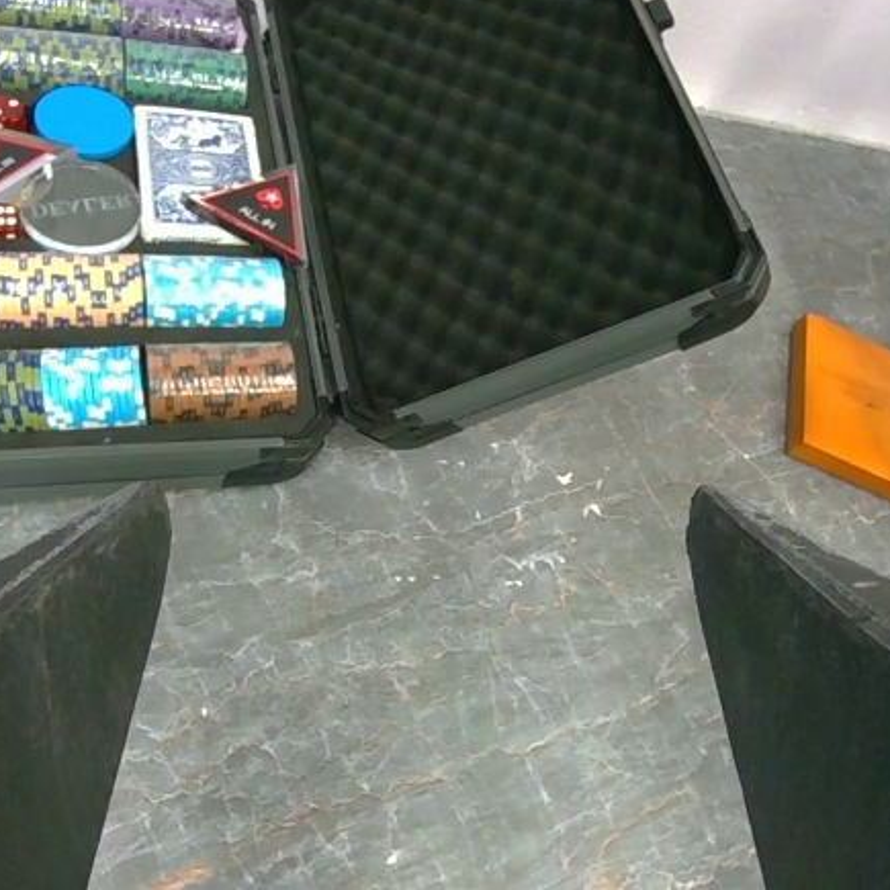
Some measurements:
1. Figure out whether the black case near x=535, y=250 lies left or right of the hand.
right
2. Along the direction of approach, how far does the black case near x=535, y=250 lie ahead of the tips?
~264 mm
